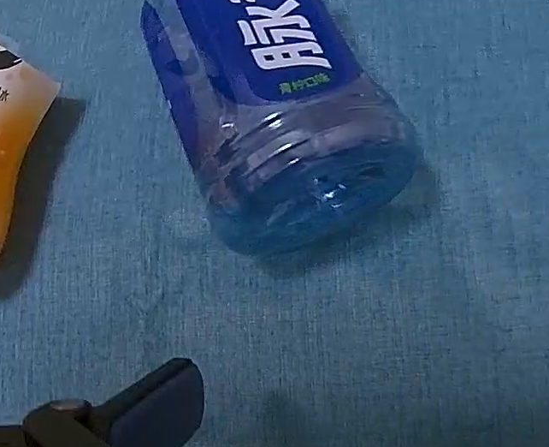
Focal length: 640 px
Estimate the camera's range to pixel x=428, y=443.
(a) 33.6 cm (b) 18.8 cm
b
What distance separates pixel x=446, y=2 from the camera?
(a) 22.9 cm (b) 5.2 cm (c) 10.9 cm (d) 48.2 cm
a
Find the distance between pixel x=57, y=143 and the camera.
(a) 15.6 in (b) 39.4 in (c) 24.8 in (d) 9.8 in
d
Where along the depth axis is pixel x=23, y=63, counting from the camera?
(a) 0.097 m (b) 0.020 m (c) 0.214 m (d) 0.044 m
c
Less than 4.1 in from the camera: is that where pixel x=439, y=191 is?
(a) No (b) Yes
a
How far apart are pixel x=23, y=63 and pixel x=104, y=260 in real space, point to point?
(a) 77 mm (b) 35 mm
a
